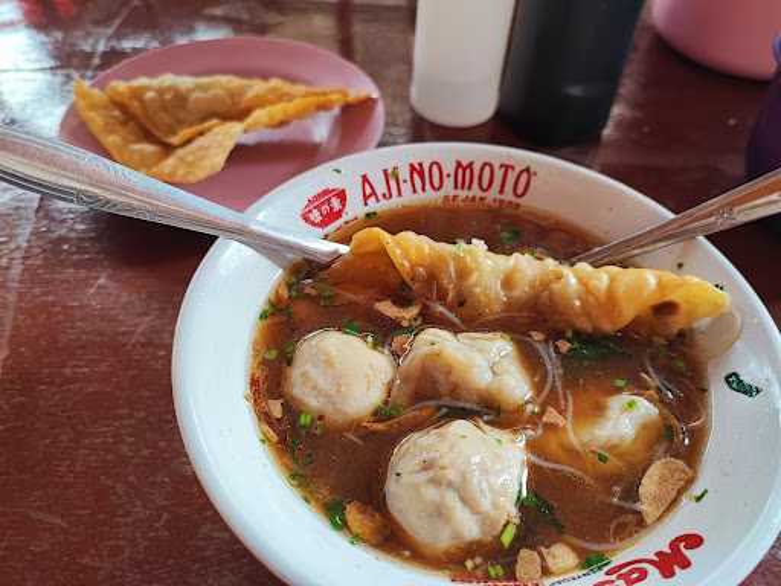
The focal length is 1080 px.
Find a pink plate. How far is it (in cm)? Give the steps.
Location: (273, 144)
Endpoints: (72, 107), (383, 122)
Apparent size = sqrt((383 - 72)^2 + (122 - 107)^2) = 311 px
Real size: about 14.3 cm
Depth = focal length * real size / apparent size = 1080 * 14.3 / 311 = 49.7 cm
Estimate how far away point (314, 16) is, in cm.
59.4
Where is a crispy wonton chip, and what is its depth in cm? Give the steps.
Location: (534, 286)
Endpoints: (342, 258), (720, 313)
Apparent size = sqrt((720 - 342)^2 + (313 - 258)^2) = 382 px
Real size: about 13.9 cm
Depth = focal length * real size / apparent size = 1080 * 13.9 / 382 = 39.3 cm
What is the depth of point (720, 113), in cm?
53.7
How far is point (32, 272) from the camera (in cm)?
42.7
